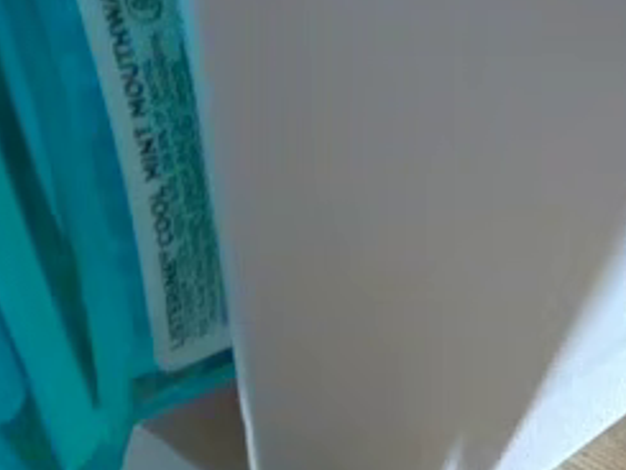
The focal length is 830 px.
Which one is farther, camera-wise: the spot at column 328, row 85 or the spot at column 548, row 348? spot at column 548, row 348
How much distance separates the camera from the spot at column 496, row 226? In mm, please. 99
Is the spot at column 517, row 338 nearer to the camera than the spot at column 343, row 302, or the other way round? spot at column 343, row 302
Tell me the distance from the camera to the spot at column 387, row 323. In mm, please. 92
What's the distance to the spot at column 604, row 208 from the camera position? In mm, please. 112
